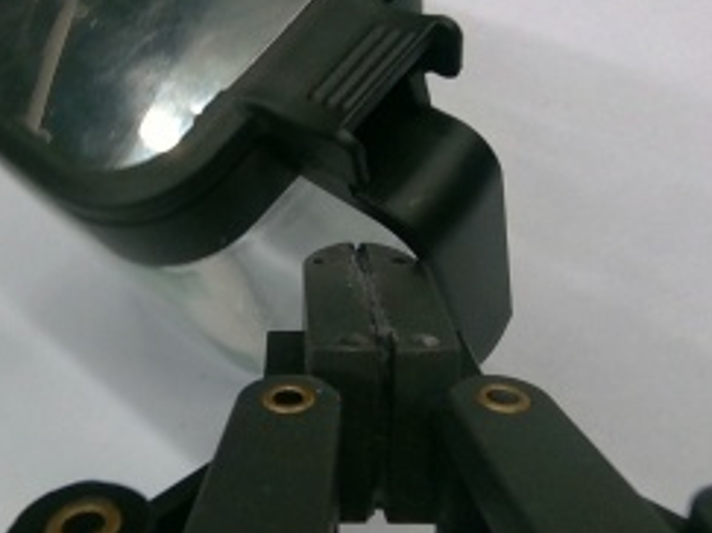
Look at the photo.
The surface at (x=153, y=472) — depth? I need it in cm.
approximately 15.2 centimeters
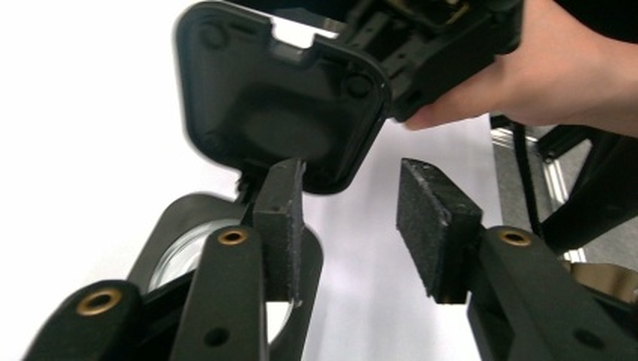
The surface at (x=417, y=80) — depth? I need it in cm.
approximately 14.6 centimeters
